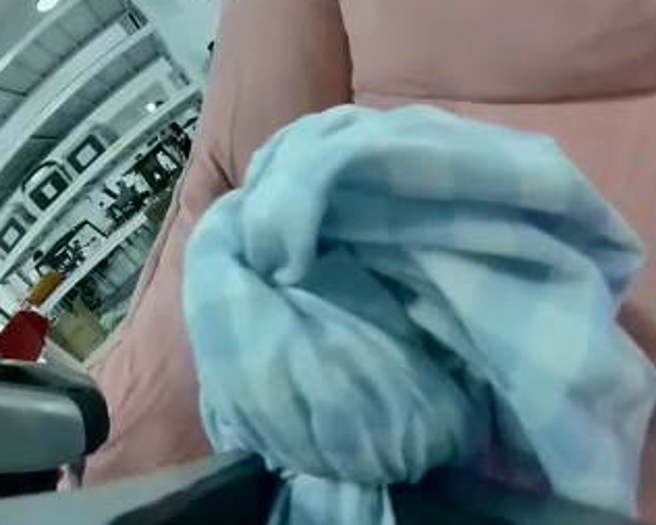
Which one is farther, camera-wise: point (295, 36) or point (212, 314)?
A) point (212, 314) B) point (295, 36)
B
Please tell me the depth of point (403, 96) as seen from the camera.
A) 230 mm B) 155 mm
A
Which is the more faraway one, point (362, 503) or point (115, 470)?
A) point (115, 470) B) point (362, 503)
A
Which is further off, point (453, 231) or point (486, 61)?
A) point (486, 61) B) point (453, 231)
A
